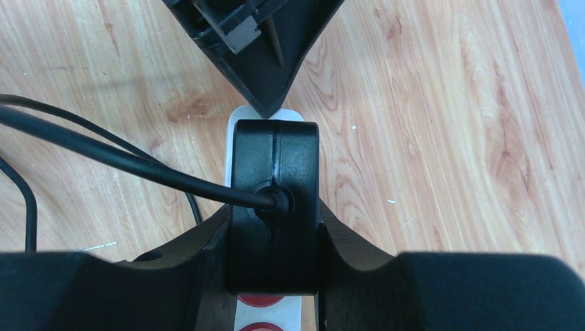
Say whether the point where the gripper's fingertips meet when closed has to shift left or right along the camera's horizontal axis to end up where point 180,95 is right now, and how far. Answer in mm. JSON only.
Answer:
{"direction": "left", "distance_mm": 63}

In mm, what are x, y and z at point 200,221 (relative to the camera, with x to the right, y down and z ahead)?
(-55, 35, 181)

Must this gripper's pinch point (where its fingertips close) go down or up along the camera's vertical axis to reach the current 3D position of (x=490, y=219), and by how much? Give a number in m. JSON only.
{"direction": "down", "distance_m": 0.030}

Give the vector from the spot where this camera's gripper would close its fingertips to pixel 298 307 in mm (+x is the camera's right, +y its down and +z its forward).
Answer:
(11, 58, 10)

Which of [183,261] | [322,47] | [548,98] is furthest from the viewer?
[548,98]

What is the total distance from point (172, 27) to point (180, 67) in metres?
0.026

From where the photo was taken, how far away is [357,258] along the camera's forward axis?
0.073m

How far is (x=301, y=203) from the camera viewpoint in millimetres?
100

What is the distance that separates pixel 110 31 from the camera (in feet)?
0.580

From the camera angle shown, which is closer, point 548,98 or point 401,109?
point 401,109

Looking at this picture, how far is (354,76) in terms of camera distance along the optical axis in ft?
0.758

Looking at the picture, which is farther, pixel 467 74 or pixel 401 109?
pixel 467 74

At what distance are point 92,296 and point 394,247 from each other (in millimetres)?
221

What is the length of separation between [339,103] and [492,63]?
0.584 feet

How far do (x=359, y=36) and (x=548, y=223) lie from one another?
258mm

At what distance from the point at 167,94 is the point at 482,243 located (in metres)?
0.279

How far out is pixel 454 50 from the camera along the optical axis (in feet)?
0.885

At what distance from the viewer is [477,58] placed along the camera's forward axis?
0.914ft

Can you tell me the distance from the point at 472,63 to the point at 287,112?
0.691ft

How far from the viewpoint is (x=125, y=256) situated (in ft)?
0.547

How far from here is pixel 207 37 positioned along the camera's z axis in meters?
0.089

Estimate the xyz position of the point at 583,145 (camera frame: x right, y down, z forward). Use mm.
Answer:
(316, -20, 316)

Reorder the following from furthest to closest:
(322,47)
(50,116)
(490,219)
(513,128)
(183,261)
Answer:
(513,128) > (490,219) > (322,47) > (50,116) > (183,261)

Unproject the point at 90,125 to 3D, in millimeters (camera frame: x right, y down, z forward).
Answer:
(-114, -22, 168)

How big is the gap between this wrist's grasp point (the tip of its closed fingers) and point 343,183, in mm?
83

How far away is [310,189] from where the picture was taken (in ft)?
0.330

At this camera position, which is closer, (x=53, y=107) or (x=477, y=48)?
(x=53, y=107)
